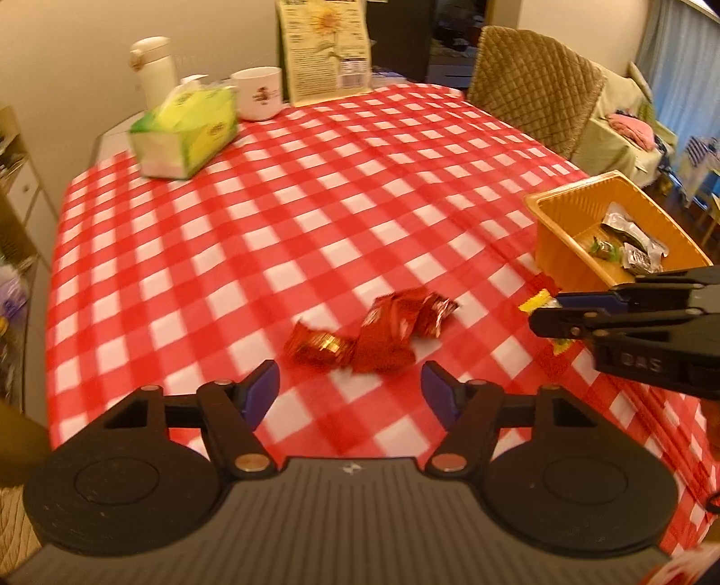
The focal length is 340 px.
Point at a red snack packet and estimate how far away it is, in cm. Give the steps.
Position in the image: (316, 346)
Edge pixels: (289, 337), (351, 358)
Apparent size = √((351 − 289)² + (358 − 337)²) = 65 px
True size ≈ 4.5 cm
Distance = focal length × true size ÷ apparent size = 340 × 4.5 ÷ 65 = 23.5 cm
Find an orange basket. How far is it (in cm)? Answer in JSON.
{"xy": [571, 212], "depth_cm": 31.5}
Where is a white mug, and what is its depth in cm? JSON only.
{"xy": [258, 86], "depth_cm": 46.0}
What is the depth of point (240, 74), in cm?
47.7
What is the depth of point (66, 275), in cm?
27.7
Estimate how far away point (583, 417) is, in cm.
6.5
